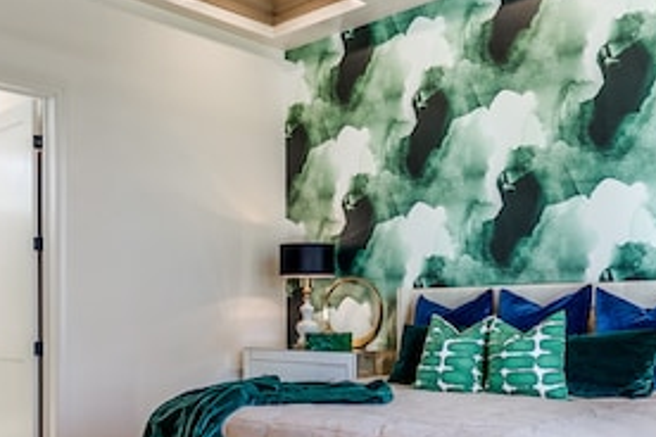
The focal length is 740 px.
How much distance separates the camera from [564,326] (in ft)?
12.0

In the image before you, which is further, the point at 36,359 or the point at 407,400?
the point at 36,359

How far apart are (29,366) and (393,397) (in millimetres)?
2366

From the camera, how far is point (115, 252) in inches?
184

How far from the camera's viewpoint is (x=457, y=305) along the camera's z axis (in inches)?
177

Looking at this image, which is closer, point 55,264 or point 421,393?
point 421,393

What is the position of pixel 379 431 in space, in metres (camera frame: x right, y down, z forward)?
(0.18, 0.74, 2.52)

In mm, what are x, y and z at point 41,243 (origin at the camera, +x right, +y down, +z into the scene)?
(-1729, 162, 4449)

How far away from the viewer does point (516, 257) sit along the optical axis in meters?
4.54

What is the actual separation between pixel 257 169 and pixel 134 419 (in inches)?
83.4

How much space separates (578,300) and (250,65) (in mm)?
3058

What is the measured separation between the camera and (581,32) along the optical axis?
441cm

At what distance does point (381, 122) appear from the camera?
17.5 ft

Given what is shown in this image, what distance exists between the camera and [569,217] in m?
4.36

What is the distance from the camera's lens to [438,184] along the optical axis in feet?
16.3

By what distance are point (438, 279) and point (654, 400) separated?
191 centimetres

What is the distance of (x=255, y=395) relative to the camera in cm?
313

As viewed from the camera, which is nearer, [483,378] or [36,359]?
[483,378]

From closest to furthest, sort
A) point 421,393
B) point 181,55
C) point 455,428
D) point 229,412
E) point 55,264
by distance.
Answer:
1. point 455,428
2. point 229,412
3. point 421,393
4. point 55,264
5. point 181,55

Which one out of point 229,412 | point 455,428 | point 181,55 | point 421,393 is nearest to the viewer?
point 455,428

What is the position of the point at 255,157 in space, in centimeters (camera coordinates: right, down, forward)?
(-56, -44, 574)

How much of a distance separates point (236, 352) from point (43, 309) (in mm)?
1486

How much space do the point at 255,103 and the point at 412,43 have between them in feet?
4.22
